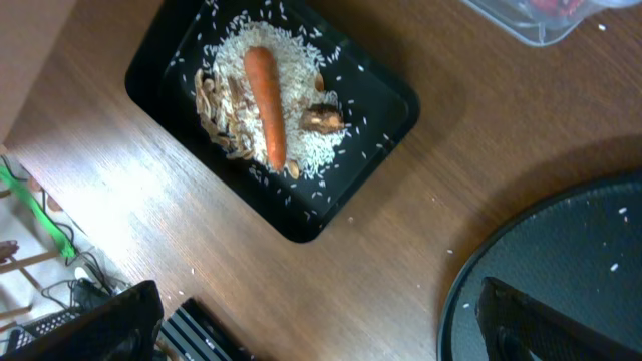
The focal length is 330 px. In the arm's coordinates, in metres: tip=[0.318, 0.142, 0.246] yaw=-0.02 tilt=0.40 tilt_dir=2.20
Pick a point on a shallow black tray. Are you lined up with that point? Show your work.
Shallow black tray: at (168, 60)
Going straight down, the gripper lands at: (381, 181)
Offset right in the picture: about -0.246 m
Offset up in the picture: about 0.130 m
Picture right, in the arm's axes = (cos(yaw), sin(yaw)) = (cos(-0.02), sin(-0.02)) = (1.000, -0.020)
Picture up, in the arm's axes = (-sin(yaw), cos(yaw)) = (0.020, 1.000)
Move = offset right * picture right + offset up * picture up = -0.246 * (1.000, -0.020) + 0.130 * (0.020, 1.000) = (-0.243, 0.135) m
Target = tip + move = (0.318, 0.142) + (-0.243, 0.135) = (0.075, 0.277) m
Length of the move = sqrt((-0.243)^2 + 0.135^2) = 0.278 m
Lined up (within 0.02 m)? 0.278 >= 0.02, so no
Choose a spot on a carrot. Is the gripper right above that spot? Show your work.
Carrot: at (259, 61)
Going straight down, the gripper lands at: (381, 181)
Offset right in the picture: about -0.119 m
Offset up in the picture: about 0.118 m
Picture right, in the arm's axes = (cos(yaw), sin(yaw)) = (cos(-0.02), sin(-0.02)) = (1.000, -0.020)
Picture up, in the arm's axes = (-sin(yaw), cos(yaw)) = (0.020, 1.000)
Move = offset right * picture right + offset up * picture up = -0.119 * (1.000, -0.020) + 0.118 * (0.020, 1.000) = (-0.117, 0.120) m
Target = tip + move = (0.318, 0.142) + (-0.117, 0.120) = (0.201, 0.262) m
Length of the move = sqrt((-0.117)^2 + 0.120^2) = 0.168 m
Lined up (within 0.02 m)? 0.168 >= 0.02, so no
